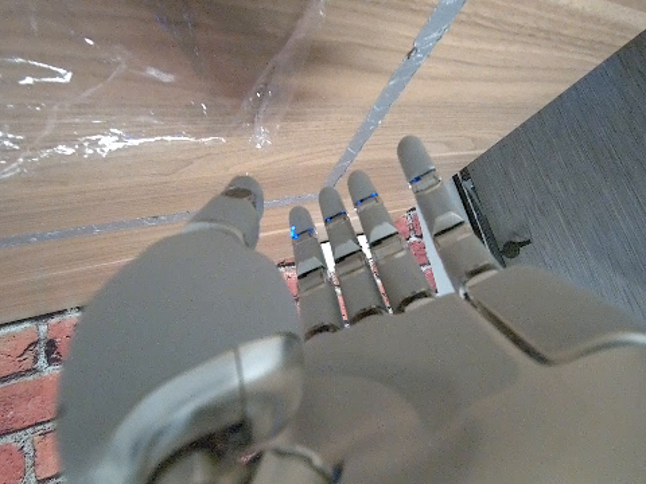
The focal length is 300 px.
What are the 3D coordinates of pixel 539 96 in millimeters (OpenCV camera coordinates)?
(221, -137, 300)

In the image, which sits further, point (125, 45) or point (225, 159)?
point (225, 159)

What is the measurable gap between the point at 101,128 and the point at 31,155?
45mm

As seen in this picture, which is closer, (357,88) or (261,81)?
(261,81)

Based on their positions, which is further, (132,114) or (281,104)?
(281,104)

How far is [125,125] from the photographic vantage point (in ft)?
0.607

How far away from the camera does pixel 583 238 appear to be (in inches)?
47.90

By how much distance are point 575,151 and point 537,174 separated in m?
0.179

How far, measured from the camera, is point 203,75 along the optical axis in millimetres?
169

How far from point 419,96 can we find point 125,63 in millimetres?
197

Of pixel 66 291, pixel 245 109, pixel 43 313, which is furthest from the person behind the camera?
pixel 43 313

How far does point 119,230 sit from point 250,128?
178 millimetres

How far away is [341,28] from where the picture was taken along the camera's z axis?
166 mm

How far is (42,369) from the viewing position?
1.467ft

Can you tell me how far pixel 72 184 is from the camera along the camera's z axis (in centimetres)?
21.9

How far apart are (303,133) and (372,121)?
6.1cm

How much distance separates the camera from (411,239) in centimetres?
75.0

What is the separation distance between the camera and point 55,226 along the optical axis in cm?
26.1

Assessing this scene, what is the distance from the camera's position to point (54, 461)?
1.388 ft

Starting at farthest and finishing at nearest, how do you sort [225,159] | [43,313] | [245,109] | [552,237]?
[552,237]
[43,313]
[225,159]
[245,109]

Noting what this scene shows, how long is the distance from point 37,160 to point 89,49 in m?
0.093

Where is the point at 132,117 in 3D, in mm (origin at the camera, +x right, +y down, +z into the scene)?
(-110, -66, 181)

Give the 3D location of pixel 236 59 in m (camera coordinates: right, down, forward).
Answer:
(-0.046, -0.090, 0.165)
